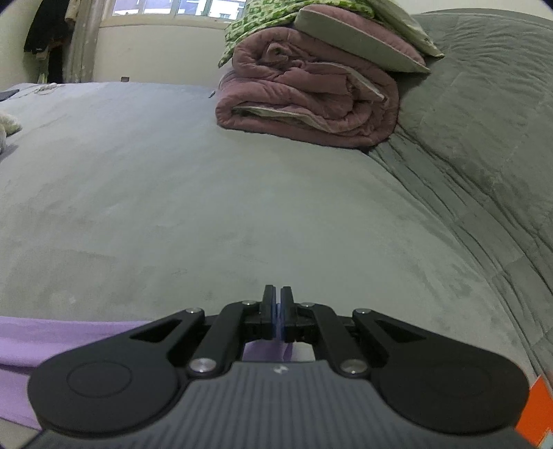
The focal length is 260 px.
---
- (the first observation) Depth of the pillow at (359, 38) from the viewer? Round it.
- That's 0.49 m.
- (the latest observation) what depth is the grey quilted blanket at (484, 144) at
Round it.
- About 0.37 m from the camera.
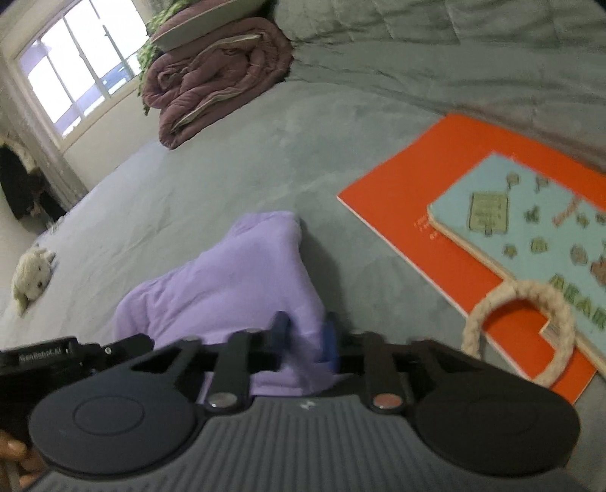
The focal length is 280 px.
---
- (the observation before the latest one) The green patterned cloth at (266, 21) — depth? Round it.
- Estimated at 0.52 m.
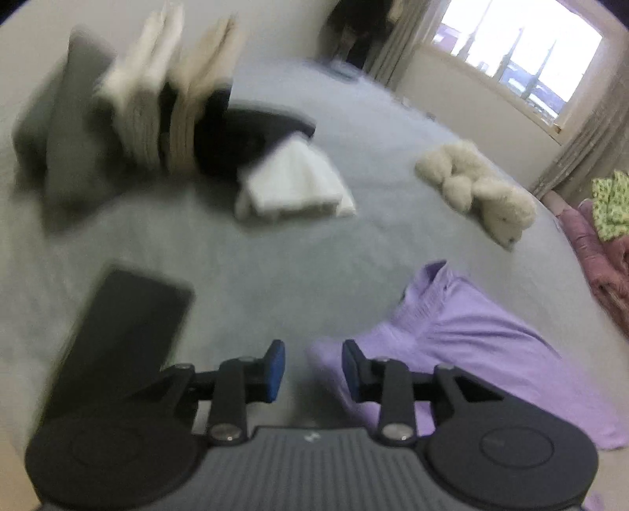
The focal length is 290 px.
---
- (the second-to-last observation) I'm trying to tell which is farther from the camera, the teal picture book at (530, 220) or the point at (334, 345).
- The teal picture book at (530, 220) is the more distant one.
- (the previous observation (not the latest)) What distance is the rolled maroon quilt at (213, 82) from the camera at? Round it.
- 0.71 m, roughly.
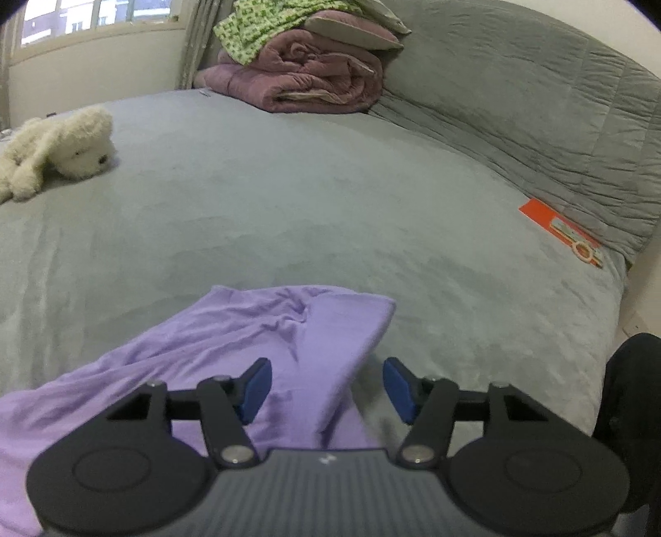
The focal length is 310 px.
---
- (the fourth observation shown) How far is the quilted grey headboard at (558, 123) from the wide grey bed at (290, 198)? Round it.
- The distance is about 0.79 m.
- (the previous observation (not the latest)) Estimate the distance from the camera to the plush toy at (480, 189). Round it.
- Roughly 0.48 m from the viewpoint.
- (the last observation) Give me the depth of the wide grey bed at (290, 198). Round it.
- Depth: 0.39 m.
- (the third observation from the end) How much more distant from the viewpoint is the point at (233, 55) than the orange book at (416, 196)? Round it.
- Just about 0.49 m.
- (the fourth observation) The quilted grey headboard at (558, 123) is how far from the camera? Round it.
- It's about 0.59 m away.
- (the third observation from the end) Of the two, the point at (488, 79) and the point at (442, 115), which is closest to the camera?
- That's the point at (488, 79).
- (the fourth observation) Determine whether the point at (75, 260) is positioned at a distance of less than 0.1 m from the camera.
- no
